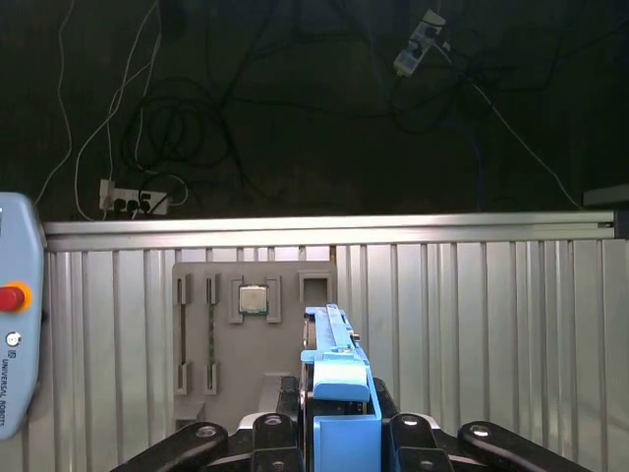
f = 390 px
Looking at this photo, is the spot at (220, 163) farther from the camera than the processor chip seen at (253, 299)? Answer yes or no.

yes

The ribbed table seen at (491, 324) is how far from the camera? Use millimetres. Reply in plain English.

The depth of the ribbed table seen at (491, 324) is 507 millimetres.

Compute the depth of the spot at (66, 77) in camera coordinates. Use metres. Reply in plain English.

The spot at (66, 77) is at a depth of 1.307 metres.

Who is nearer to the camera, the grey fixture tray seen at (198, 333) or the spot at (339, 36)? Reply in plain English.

Looking at the grey fixture tray seen at (198, 333) and the spot at (339, 36), what sits nearer the lens is the grey fixture tray seen at (198, 333).

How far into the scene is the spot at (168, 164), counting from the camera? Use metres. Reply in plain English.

Along the camera's viewing axis, the spot at (168, 164) is 1.310 metres out.

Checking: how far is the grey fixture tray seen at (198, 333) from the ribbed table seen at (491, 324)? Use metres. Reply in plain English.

distance from the grey fixture tray seen at (198, 333) to the ribbed table seen at (491, 324) is roughly 0.379 metres

